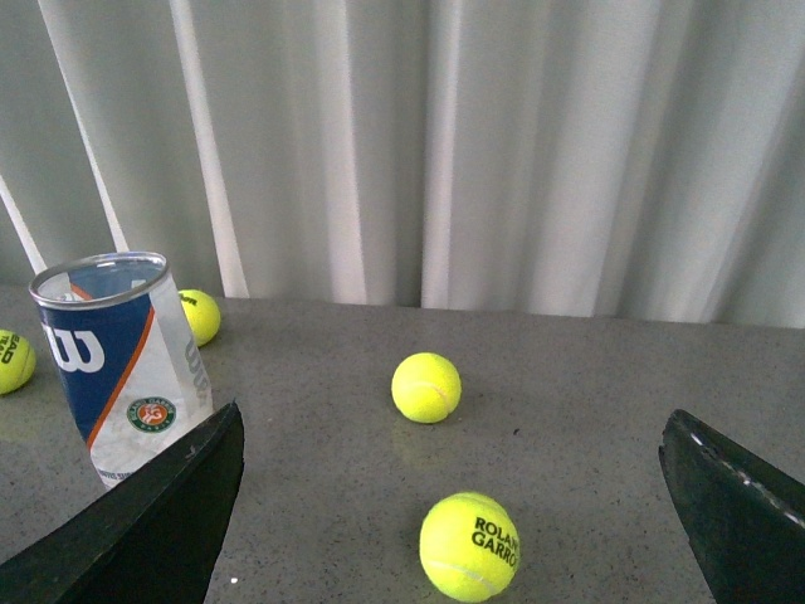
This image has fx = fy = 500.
### Could you tell me how far to the left or right the can @ x=127, y=357 is from the fingers?
Left by 17.5 cm

### 12 cm forward along the gripper axis — would that still leave it short of the can @ x=127, y=357? Reply YES or NO.
YES

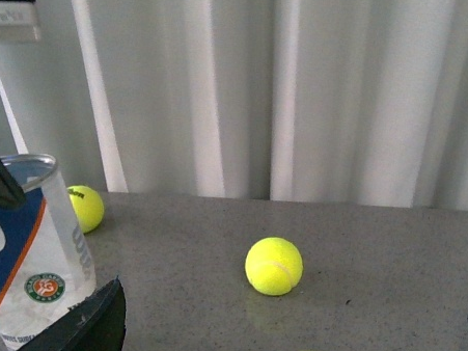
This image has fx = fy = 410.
### Could you tell me how far to the left or right the can @ x=29, y=253 is from the fingers?
Left by 17.0 cm

### 40 cm forward along the gripper axis — would that still leave it short of the can @ x=29, y=253? Reply YES or NO.
NO

